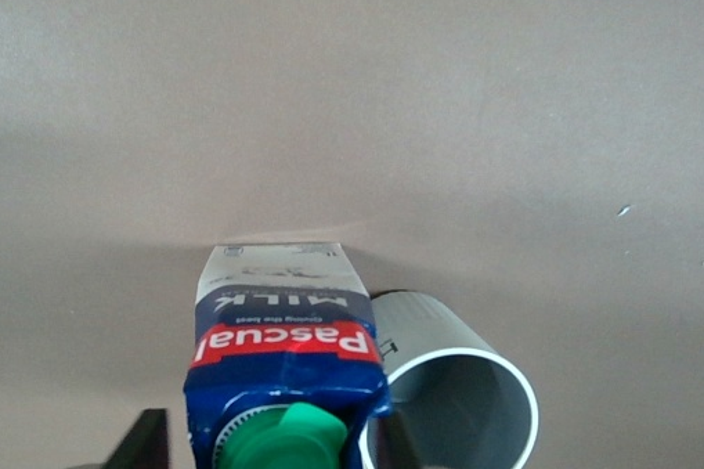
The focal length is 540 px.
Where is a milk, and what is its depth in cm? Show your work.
Pixel: (288, 359)
Edges: (187, 410), (387, 410)
Span in pixels = 387 - 187 = 200 px
Physical span: about 5.4 cm
Distance = focal length * physical span / span in pixels = 540 * 5.4 / 200 = 14.6 cm
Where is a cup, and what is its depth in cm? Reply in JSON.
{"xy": [459, 415], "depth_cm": 29.4}
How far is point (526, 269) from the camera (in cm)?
32.4
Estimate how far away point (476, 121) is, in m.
0.303
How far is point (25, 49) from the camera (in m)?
0.279
